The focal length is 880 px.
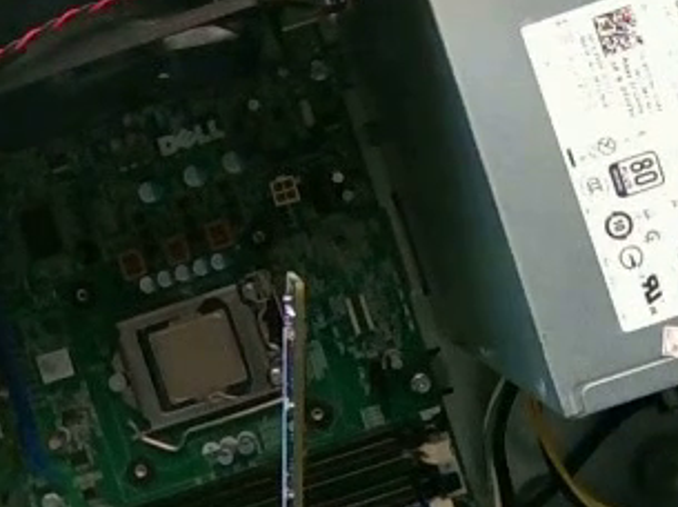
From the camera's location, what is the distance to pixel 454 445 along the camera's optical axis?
36.2 cm

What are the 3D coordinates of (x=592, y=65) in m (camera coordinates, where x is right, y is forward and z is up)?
(0.060, 0.217, 0.045)

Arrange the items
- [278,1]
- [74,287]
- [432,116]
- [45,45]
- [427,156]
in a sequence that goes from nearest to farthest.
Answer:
1. [45,45]
2. [432,116]
3. [427,156]
4. [278,1]
5. [74,287]

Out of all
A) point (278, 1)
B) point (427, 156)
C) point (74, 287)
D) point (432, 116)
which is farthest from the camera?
point (74, 287)

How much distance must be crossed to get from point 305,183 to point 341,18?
0.066 metres

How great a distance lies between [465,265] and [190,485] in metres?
0.152

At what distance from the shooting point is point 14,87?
20.4 centimetres

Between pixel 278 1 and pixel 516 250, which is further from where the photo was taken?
pixel 278 1

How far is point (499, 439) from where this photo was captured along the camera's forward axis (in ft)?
1.183

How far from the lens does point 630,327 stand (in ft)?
0.724

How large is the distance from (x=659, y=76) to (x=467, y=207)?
0.192 ft

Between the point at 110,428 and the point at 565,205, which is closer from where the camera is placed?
the point at 565,205

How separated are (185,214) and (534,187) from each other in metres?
0.169

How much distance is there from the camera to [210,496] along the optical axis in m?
0.350

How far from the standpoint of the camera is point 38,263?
1.130 ft

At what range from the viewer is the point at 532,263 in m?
0.218

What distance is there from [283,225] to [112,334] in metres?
0.081

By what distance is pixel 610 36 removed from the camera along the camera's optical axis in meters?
0.218

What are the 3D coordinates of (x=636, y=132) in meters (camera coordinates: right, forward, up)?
(0.071, 0.219, 0.029)

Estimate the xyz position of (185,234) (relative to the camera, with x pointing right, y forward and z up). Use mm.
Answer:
(-61, 348, 8)

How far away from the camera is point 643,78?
21.9 cm

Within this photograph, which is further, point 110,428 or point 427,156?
point 110,428

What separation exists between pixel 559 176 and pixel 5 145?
6.88 inches
